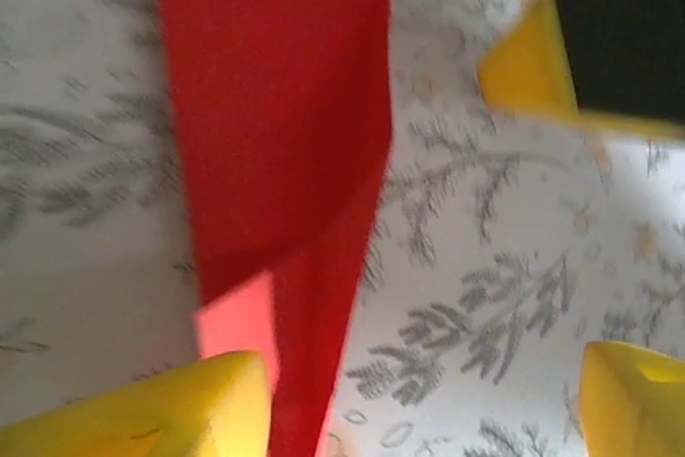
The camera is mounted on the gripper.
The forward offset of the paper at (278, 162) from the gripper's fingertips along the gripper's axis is 106mm.
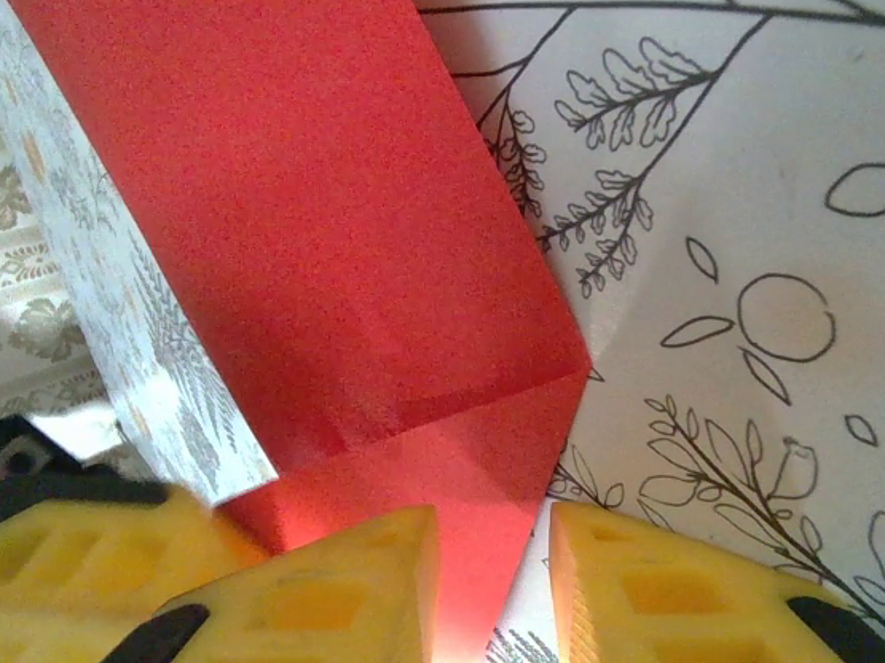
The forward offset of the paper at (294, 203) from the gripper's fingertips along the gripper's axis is 30mm.
